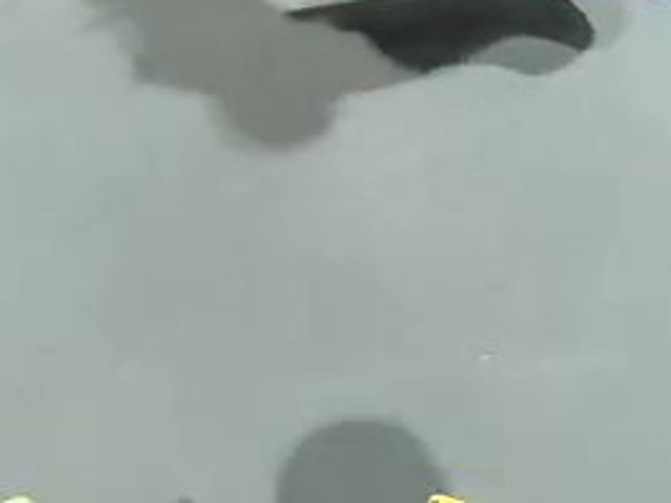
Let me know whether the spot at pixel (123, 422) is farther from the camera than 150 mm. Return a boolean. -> True
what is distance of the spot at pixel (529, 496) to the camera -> The spot at pixel (529, 496) sits about 21.7 cm away.
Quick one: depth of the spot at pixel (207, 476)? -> 20.7 cm.
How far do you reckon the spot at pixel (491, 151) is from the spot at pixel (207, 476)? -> They're about 23.8 cm apart.
